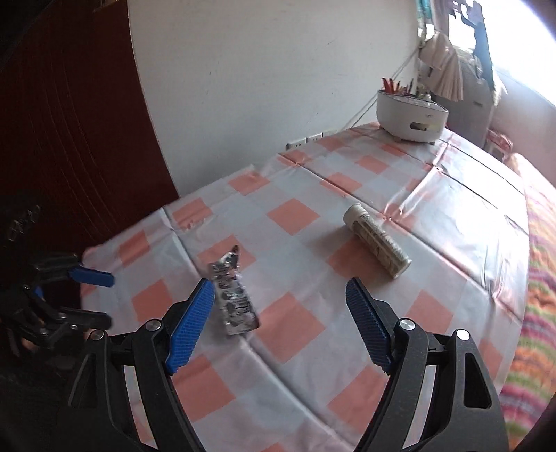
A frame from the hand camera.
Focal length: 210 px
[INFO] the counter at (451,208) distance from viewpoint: 11 in
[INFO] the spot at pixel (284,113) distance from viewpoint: 24 in
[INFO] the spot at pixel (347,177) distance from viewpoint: 14 in
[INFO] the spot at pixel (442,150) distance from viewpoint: 17 in
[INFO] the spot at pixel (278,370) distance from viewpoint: 7 in
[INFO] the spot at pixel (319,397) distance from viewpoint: 6 in
